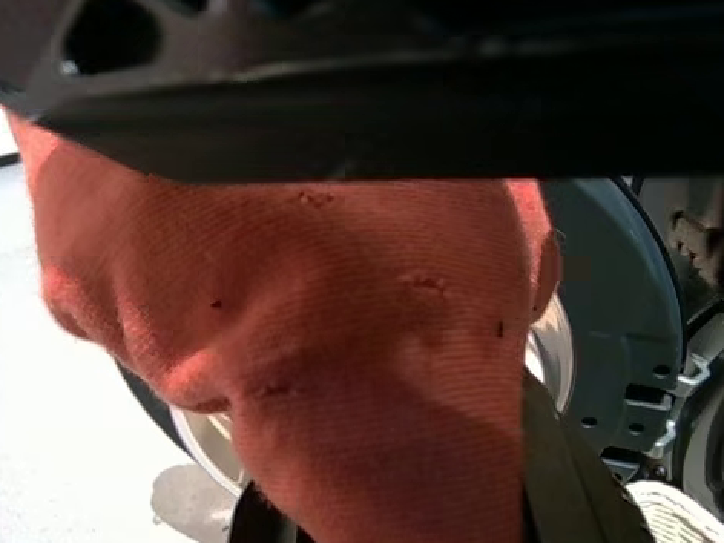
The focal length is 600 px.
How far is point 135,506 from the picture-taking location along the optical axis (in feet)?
2.441

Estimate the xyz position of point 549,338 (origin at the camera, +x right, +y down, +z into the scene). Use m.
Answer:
(0.113, 0.041, 0.364)

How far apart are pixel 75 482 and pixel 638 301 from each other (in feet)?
2.403

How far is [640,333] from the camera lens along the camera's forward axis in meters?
0.355

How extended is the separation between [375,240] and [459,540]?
0.123 ft

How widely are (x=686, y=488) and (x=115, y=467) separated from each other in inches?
26.94

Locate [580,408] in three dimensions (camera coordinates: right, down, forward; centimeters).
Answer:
(14.4, 9.1, 39.5)

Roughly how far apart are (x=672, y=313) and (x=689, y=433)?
4.80 inches

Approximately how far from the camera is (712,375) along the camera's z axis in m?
0.394

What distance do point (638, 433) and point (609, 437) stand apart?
0.061ft

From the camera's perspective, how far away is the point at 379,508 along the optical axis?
0.070m

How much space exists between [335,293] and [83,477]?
83.7cm

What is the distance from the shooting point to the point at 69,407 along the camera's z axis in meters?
0.866

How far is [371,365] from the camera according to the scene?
0.072m

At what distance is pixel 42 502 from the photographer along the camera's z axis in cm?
73.7

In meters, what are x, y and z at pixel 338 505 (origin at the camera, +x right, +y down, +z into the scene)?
(-0.003, 0.028, 0.069)

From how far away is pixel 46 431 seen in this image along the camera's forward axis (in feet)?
2.710

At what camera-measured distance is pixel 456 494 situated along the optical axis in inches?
2.83
